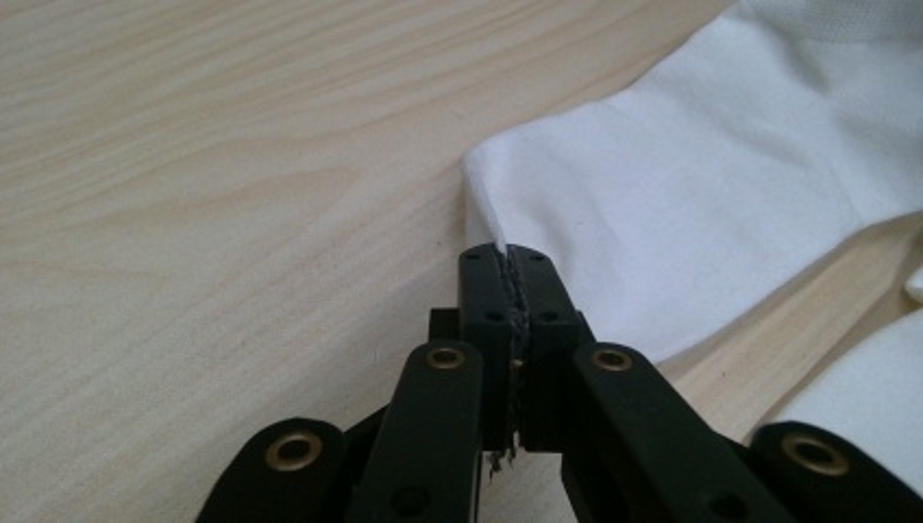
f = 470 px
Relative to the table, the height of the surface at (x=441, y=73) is 0 cm.
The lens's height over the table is 12 cm.
